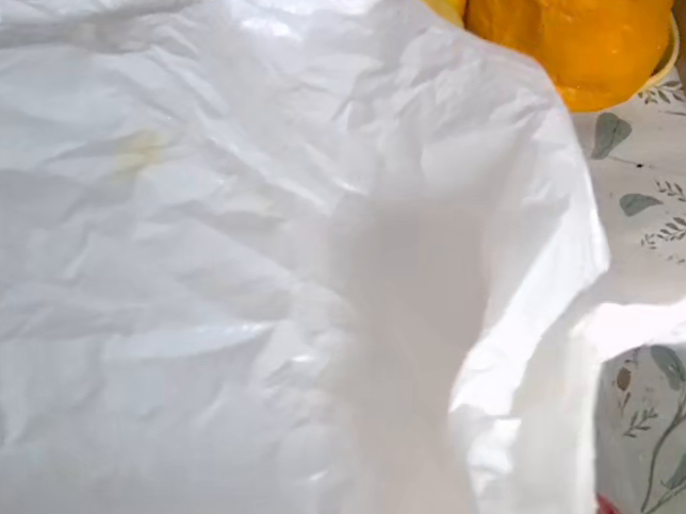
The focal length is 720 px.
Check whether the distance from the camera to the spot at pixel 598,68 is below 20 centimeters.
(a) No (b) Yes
(a) No

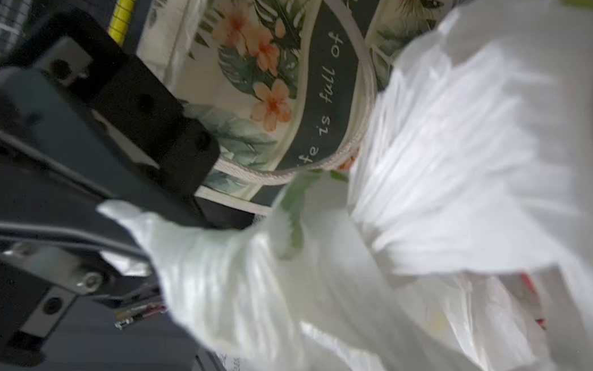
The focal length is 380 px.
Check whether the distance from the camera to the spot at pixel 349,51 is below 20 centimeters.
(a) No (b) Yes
(a) No

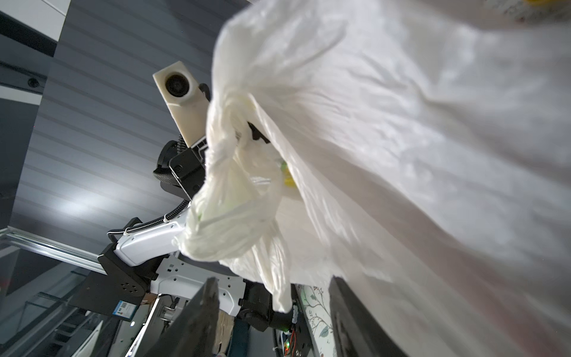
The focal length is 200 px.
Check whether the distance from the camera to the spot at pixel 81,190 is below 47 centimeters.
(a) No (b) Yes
(a) No

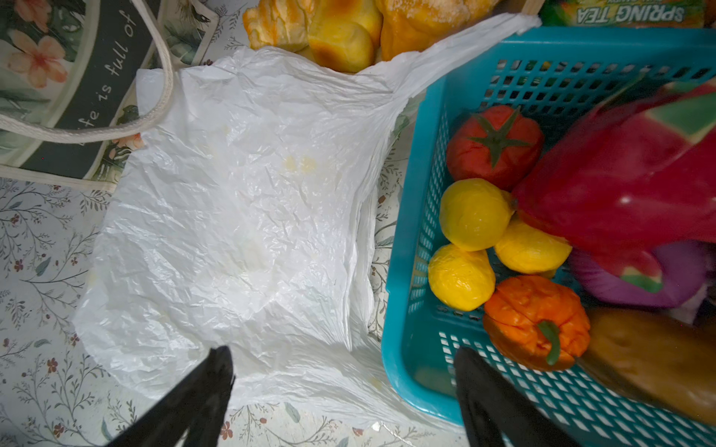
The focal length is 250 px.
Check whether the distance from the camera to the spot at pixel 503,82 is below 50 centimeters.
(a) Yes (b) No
(a) Yes

